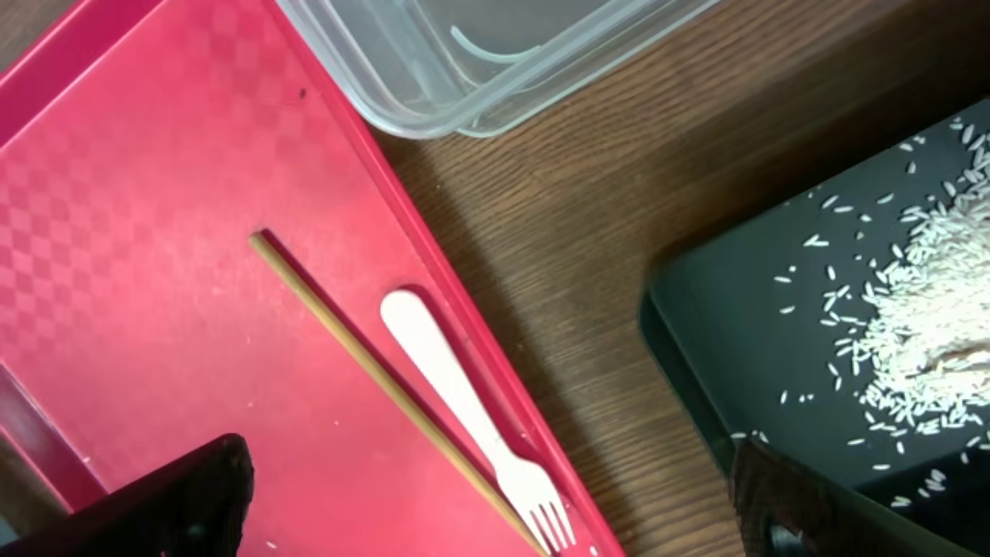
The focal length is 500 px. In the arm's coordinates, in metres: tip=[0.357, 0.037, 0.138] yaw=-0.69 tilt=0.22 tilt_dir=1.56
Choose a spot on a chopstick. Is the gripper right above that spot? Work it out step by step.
Chopstick: at (263, 246)
Spot straight below the gripper: (535, 272)
Offset right in the picture ≈ -0.136 m
Offset up in the picture ≈ 0.009 m
Picture right, in the arm's axes = (cos(yaw), sin(yaw)) = (cos(-0.69), sin(-0.69)) = (0.771, -0.637)
Picture up, in the arm's axes = (-sin(yaw), cos(yaw)) = (0.637, 0.771)
Move = offset right · picture right + offset up · picture up = -0.136 · (0.771, -0.637) + 0.009 · (0.637, 0.771) = (-0.099, 0.094) m
New position = tip + move = (0.357, 0.037) + (-0.099, 0.094) = (0.258, 0.131) m
Distance to move = √((-0.099)² + 0.094²) = 0.137 m
Lined up (within 0.02 m)? 0.137 ≥ 0.02, so no
